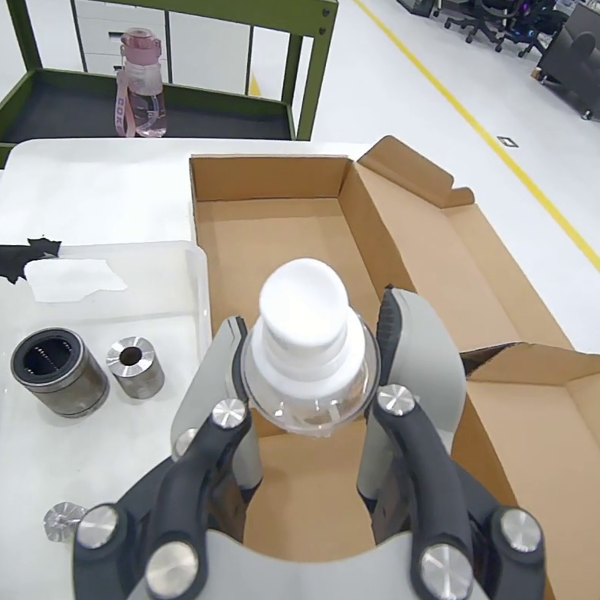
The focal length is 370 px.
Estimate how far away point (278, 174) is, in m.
0.493
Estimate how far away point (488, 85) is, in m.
2.708
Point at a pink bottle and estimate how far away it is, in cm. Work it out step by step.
Position in the image: (139, 111)
Opposite edges: (117, 82), (161, 82)
Apparent size = 161 - 117 = 44 px
Real size ≈ 9.4 cm
Depth = focal length · real size / apparent size = 370 · 9.4 / 44 = 79.0 cm
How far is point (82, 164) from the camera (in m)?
0.500
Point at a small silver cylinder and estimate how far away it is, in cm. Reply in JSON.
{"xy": [132, 360], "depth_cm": 31.9}
